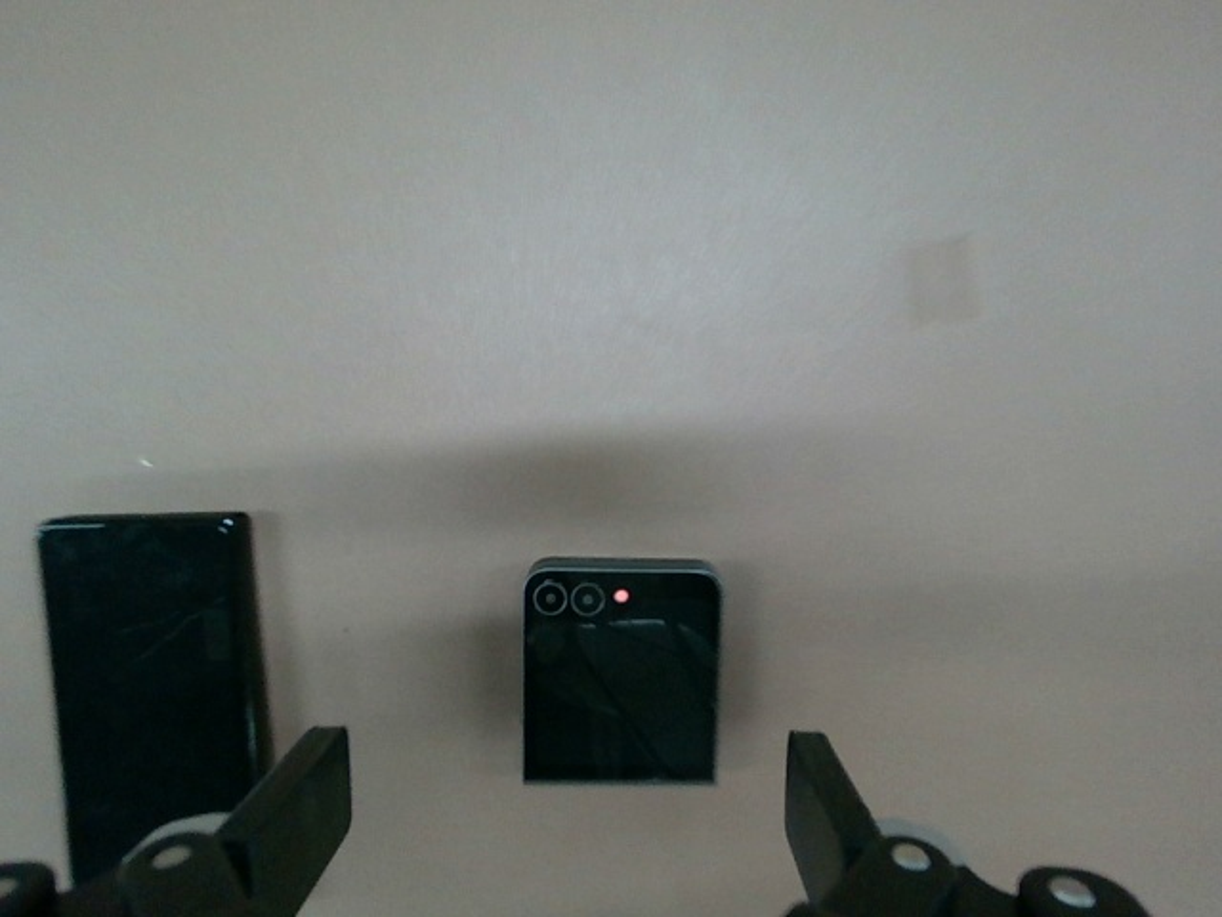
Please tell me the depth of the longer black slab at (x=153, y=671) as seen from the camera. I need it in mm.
About 268 mm

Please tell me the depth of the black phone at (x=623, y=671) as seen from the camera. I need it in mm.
About 268 mm

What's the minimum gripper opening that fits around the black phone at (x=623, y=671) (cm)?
About 7.1 cm

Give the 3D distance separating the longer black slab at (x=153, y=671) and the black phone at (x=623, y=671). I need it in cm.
About 17.2 cm

